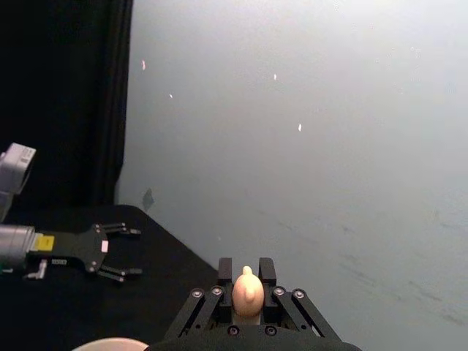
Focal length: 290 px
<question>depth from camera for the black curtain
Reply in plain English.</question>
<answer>The black curtain sits about 879 millimetres away.</answer>
